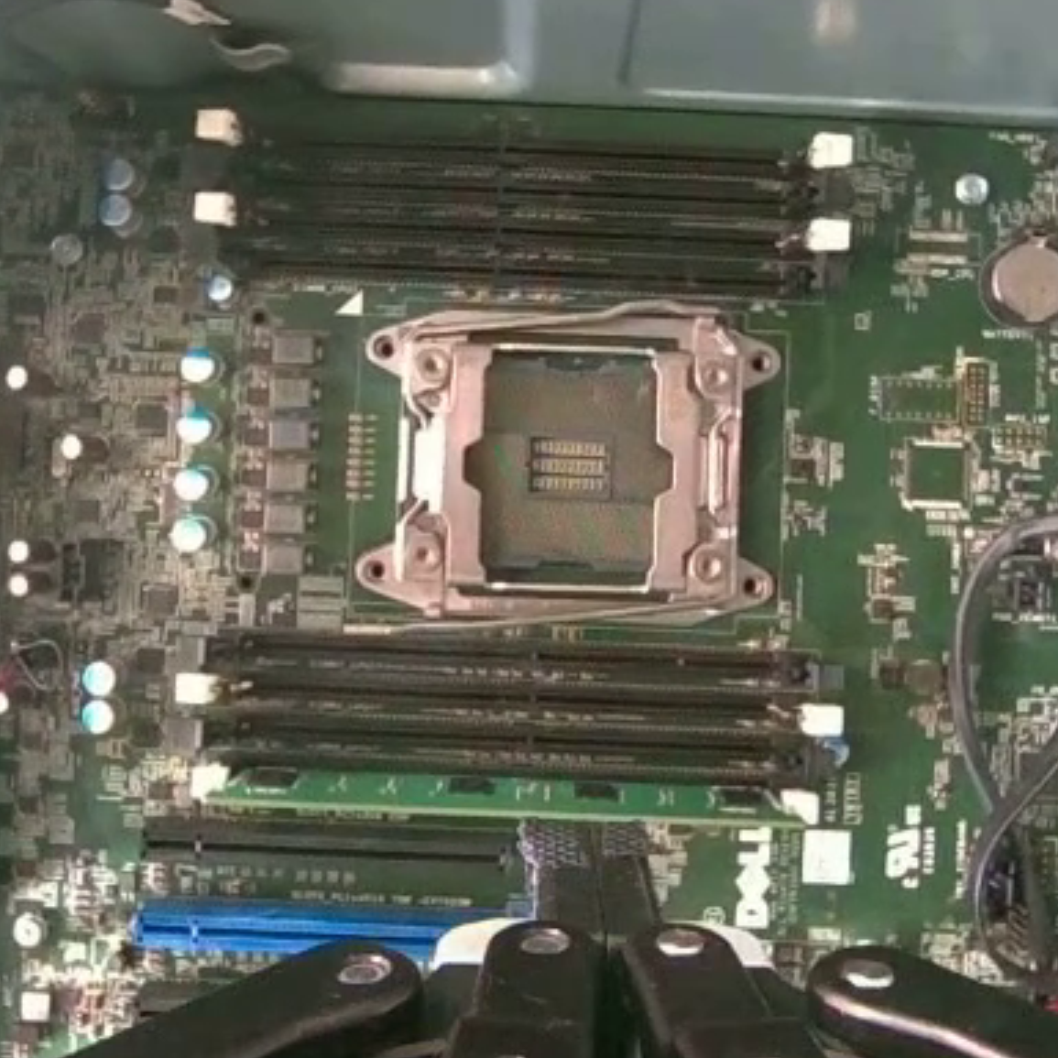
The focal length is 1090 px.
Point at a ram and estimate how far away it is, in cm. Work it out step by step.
Pixel: (487, 795)
Opposite edges: (218, 787), (781, 807)
Apparent size = √((781 − 218)² + (807 − 787)²) = 563 px
Physical size ≈ 12.9 cm
Distance = focal length × physical size / apparent size = 1090 × 12.9 / 563 = 25.0 cm
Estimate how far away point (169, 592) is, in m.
0.273
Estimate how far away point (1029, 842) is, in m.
0.270
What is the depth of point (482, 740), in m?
0.270
